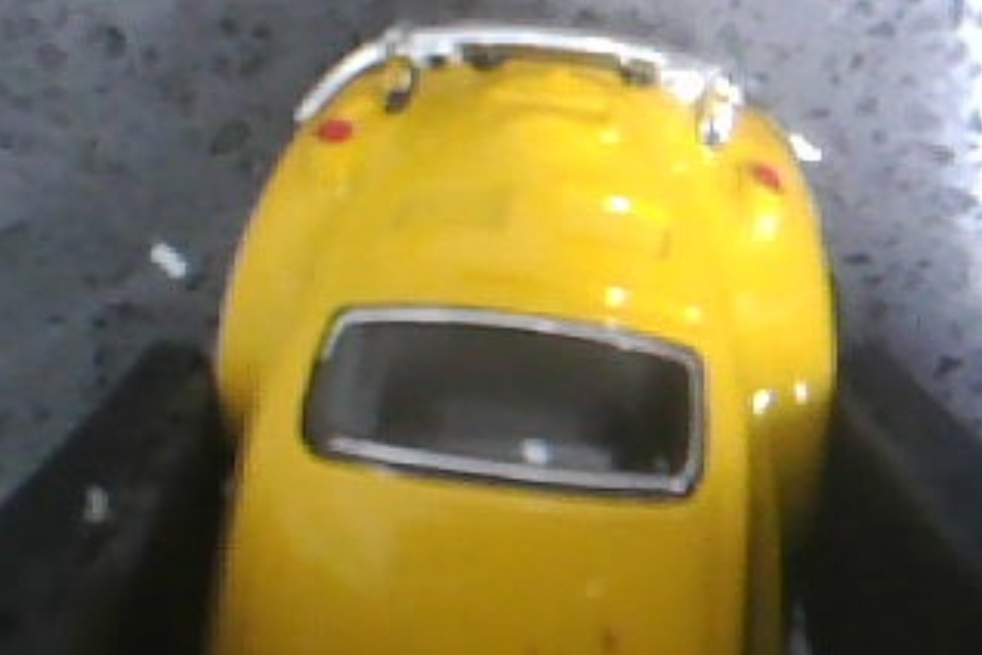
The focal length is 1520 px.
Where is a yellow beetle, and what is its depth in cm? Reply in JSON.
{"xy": [529, 329], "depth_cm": 9.8}
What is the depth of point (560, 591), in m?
0.09
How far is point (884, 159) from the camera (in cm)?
12.4
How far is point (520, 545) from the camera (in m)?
0.09
